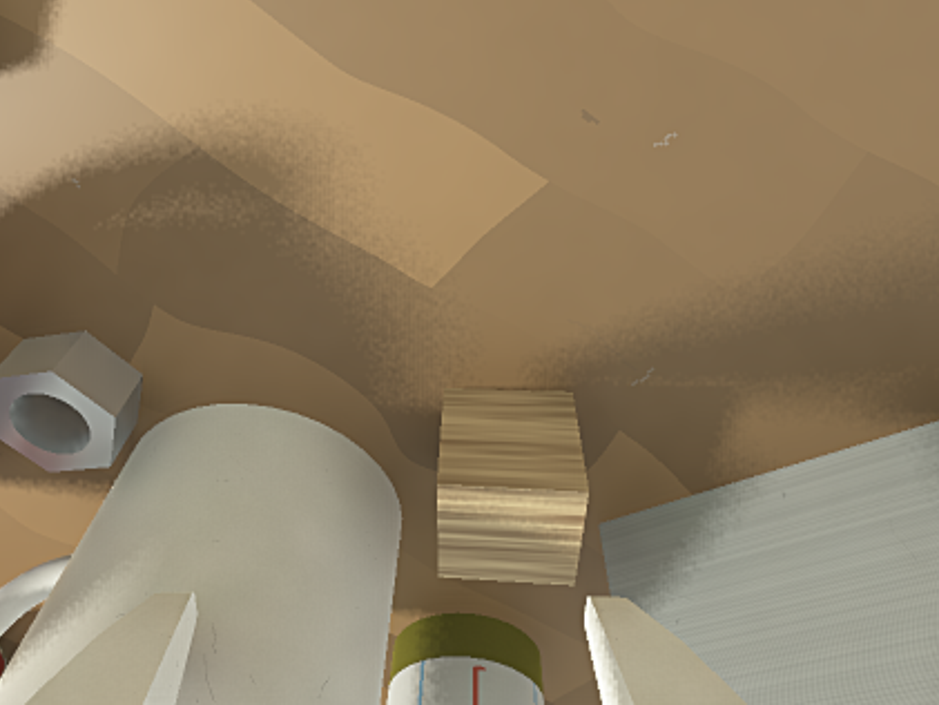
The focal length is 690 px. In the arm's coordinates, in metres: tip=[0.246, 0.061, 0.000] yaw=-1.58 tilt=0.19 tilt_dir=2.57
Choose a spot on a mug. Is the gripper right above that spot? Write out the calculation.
Mug: pixel (230, 538)
Going straight down, the gripper lands at: (416, 393)
Offset right in the image ≈ -0.037 m
Offset up in the image ≈ -0.010 m
Image right, in the arm's axes = (cos(yaw), sin(yaw)) = (cos(-1.58), sin(-1.58)) = (-0.009, -1.000)
Image up, in the arm's axes = (-sin(yaw), cos(yaw)) = (1.000, -0.009)
Move = offset right × image right + offset up × image up = -0.037 × (-0.009, -1.000) + (-0.010) × (1.000, -0.009) = (-0.010, 0.037) m
Target = tip + move = (0.246, 0.061) + (-0.010, 0.037) = (0.236, 0.098) m
Length of the move = √((-0.010)² + 0.037²) = 0.038 m
Lined up (within 0.02 m)? 0.038 ≥ 0.02, so no
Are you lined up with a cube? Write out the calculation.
Cube: pixel (509, 487)
Going straight down, the gripper lands at: (416, 393)
Offset right in the image ≈ 0.023 m
Offset up in the image ≈ 0.003 m
Image right, in the arm's axes = (cos(yaw), sin(yaw)) = (cos(-1.58), sin(-1.58)) = (-0.009, -1.000)
Image up, in the arm's axes = (-sin(yaw), cos(yaw)) = (1.000, -0.009)
Move = offset right × image right + offset up × image up = 0.023 × (-0.009, -1.000) + 0.003 × (1.000, -0.009) = (0.003, -0.023) m
Target = tip + move = (0.246, 0.061) + (0.003, -0.023) = (0.249, 0.038) m
Length of the move = √(0.003² + (-0.023)²) = 0.023 m
Lined up (within 0.02 m)? 0.023 ≥ 0.02, so no
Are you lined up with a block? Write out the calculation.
Block: pixel (897, 565)
Going straight down, the gripper lands at: (416, 393)
Offset right in the image ≈ 0.106 m
Offset up in the image ≈ -0.009 m
Image right, in the arm's axes = (cos(yaw), sin(yaw)) = (cos(-1.58), sin(-1.58)) = (-0.009, -1.000)
Image up, in the arm's axes = (-sin(yaw), cos(yaw)) = (1.000, -0.009)
Move = offset right × image right + offset up × image up = 0.106 × (-0.009, -1.000) + (-0.009) × (1.000, -0.009) = (-0.010, -0.106) m
Target = tip + move = (0.246, 0.061) + (-0.010, -0.106) = (0.236, -0.045) m
Length of the move = √((-0.010)² + (-0.106)²) = 0.106 m
Lined up (within 0.02 m)? 0.106 ≥ 0.02, so no
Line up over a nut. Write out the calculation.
Nut: pixel (52, 420)
Going straight down, the gripper lands at: (416, 393)
Offset right in the image ≈ -0.097 m
Offset up in the image ≈ -0.014 m
Image right, in the arm's axes = (cos(yaw), sin(yaw)) = (cos(-1.58), sin(-1.58)) = (-0.009, -1.000)
Image up, in the arm's axes = (-sin(yaw), cos(yaw)) = (1.000, -0.009)
Move = offset right × image right + offset up × image up = -0.097 × (-0.009, -1.000) + (-0.014) × (1.000, -0.009) = (-0.013, 0.097) m
Target = tip + move = (0.246, 0.061) + (-0.013, 0.097) = (0.233, 0.158) m
Length of the move = √((-0.013)² + 0.097²) = 0.098 m
Lined up already (within 0.02 m)? 0.098 ≥ 0.02, so no
